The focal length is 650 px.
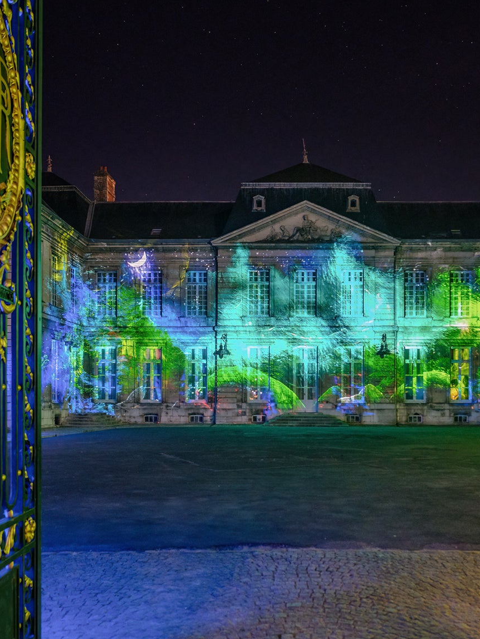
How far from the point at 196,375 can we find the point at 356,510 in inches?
963

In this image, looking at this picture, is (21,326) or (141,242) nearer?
(21,326)

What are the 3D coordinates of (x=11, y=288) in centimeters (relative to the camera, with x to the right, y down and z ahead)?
(-124, -17, 372)

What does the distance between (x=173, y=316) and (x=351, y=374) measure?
9.38m

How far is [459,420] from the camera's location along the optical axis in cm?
3089

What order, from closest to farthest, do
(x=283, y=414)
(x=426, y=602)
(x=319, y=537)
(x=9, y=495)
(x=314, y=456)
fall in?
(x=9, y=495) → (x=426, y=602) → (x=319, y=537) → (x=314, y=456) → (x=283, y=414)

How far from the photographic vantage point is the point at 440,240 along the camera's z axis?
32256 mm

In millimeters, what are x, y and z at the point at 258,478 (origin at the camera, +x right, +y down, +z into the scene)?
(339, 2882, 11754)

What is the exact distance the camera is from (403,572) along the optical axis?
5560 millimetres

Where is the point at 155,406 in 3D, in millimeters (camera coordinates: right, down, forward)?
(-4094, 4270, 32459)

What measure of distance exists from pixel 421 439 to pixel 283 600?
17267 mm

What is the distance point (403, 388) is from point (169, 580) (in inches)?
1074

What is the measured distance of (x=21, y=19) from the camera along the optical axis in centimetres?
389

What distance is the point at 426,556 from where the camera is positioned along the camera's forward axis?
19.8ft

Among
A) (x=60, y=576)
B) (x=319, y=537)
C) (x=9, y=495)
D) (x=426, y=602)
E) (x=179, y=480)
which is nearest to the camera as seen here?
(x=9, y=495)

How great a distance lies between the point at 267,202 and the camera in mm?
33968

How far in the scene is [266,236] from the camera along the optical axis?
32.8m

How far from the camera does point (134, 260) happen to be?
3366 centimetres

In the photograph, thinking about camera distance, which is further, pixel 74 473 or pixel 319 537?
pixel 74 473

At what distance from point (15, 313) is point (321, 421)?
26926mm

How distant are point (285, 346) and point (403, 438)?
11.6m

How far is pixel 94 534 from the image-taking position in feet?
24.7

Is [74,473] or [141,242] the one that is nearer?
[74,473]
